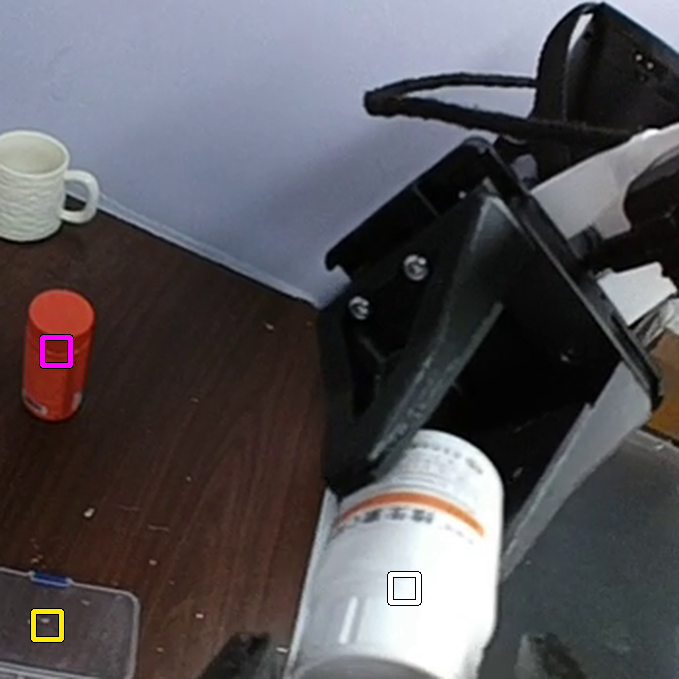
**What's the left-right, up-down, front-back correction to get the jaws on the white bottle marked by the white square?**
1 mm right, 13 mm up and 6 mm forward

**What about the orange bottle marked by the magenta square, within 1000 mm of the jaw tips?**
yes

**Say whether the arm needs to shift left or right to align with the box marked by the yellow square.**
left

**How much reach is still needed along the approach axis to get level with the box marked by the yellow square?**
196 mm

